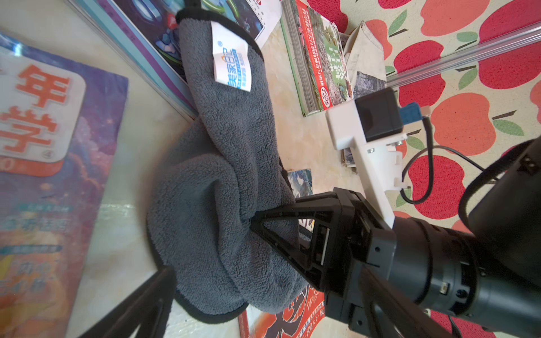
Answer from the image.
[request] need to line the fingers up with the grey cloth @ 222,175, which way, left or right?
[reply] left
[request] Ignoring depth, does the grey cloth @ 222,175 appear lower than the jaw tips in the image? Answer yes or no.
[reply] No.
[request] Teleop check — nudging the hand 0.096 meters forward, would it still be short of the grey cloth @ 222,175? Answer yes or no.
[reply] No.
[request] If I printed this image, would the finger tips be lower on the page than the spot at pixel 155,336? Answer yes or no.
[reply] No.
